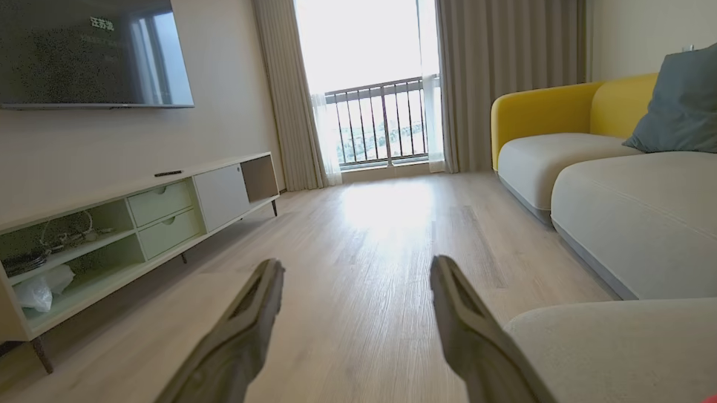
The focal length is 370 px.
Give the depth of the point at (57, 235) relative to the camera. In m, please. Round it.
1.3 meters
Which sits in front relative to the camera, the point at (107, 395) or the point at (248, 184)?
the point at (107, 395)
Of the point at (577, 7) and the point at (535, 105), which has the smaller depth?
the point at (535, 105)
